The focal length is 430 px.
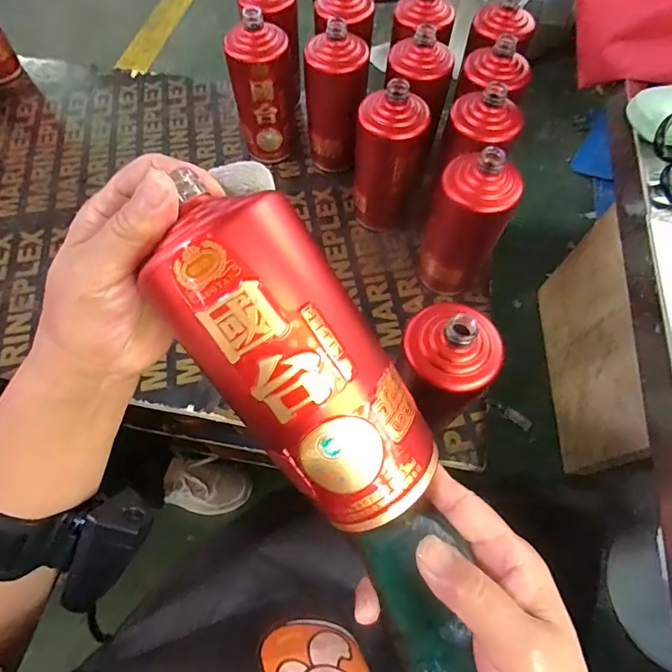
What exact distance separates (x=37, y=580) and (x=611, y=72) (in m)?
0.74

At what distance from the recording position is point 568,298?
39.40 inches

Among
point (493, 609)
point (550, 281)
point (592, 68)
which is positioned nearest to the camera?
point (493, 609)

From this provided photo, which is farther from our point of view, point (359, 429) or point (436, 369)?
point (436, 369)

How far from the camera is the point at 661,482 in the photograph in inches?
13.09

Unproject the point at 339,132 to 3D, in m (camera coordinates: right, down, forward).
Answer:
(0.006, -0.298, 0.628)

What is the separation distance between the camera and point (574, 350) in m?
0.96

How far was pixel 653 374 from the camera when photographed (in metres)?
0.37

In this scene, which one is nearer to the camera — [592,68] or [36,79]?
[592,68]

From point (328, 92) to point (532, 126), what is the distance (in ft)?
3.74

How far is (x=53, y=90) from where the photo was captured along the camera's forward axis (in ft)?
2.42

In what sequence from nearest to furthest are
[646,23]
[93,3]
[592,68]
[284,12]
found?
[646,23] → [592,68] → [284,12] → [93,3]

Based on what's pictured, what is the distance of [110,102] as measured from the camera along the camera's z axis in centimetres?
72.7

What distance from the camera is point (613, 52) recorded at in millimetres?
505

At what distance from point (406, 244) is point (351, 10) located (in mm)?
328

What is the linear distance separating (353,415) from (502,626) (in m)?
0.11

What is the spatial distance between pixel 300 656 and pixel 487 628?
0.10 meters

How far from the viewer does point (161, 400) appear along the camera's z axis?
1.702ft

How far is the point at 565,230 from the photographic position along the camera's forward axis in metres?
1.31

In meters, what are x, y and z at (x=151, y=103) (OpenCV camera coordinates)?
(-0.315, -0.397, 0.732)

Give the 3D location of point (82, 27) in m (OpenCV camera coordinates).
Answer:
(-1.029, -1.250, 1.737)

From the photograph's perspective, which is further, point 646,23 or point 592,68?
point 592,68

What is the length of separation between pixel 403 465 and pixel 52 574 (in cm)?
22.1
